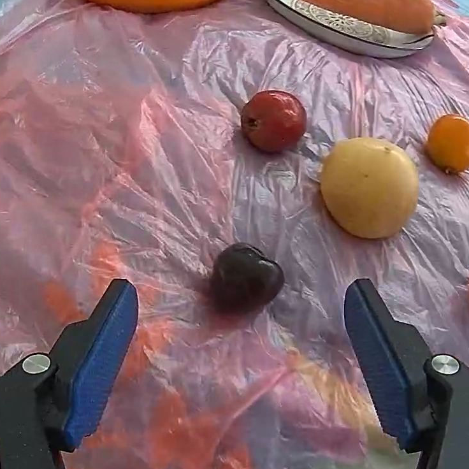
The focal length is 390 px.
With col = 1 - int(2 * x / width), which index would the carrot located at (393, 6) get, column 0 or column 1?
Answer: column 0
Suppose the frame were flipped horizontally; would the carrot then be leftward of the red apple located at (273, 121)?
Answer: yes
First claim: the red apple is closer to the camera than the carrot. Second claim: the carrot is closer to the camera than the red apple. Which should be rejected, the first claim or the second claim?
Answer: the second claim
